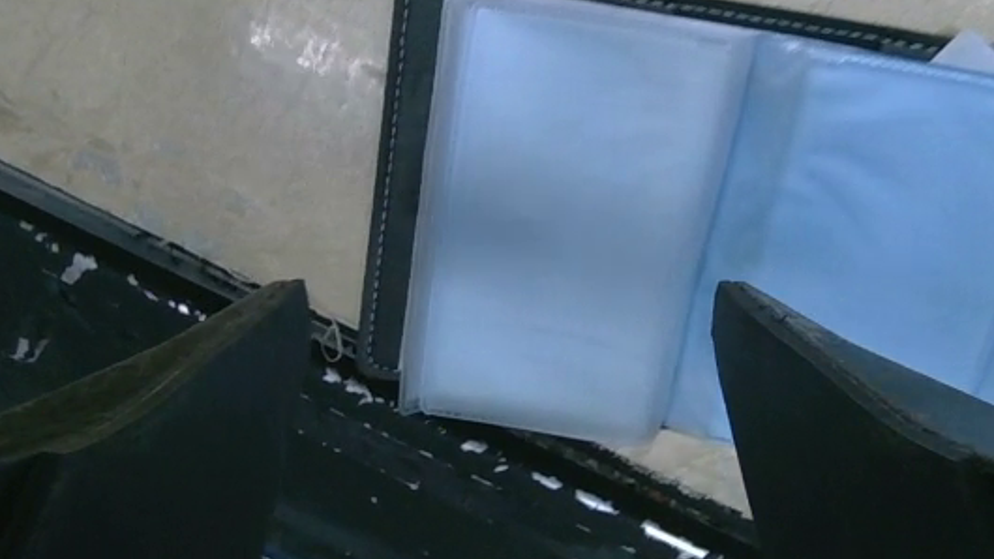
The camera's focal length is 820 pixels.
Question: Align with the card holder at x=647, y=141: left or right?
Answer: Easy: right.

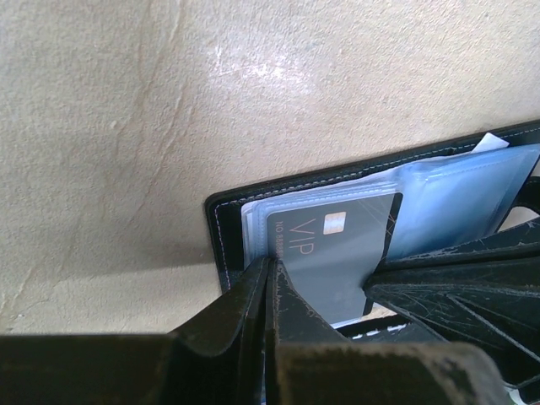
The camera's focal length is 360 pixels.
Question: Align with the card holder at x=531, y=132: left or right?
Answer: Easy: right.

